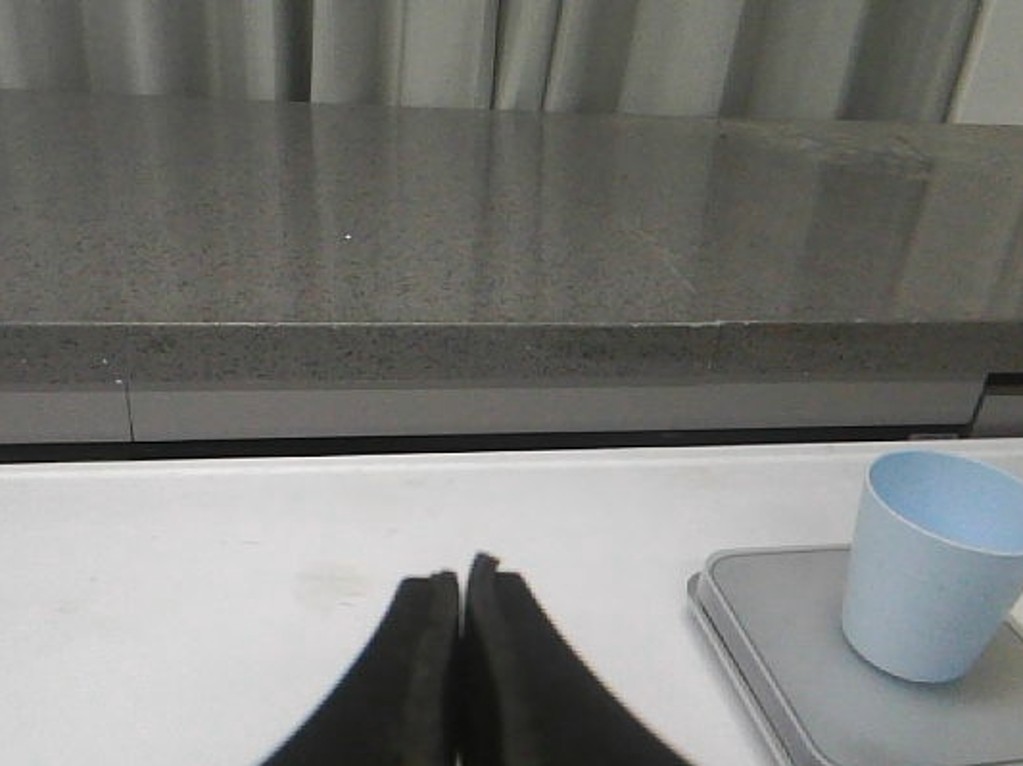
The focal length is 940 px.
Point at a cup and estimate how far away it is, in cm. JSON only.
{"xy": [954, 567], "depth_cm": 36.7}
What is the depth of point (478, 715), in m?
0.099
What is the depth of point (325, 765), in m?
0.075
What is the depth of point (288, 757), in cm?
7.6
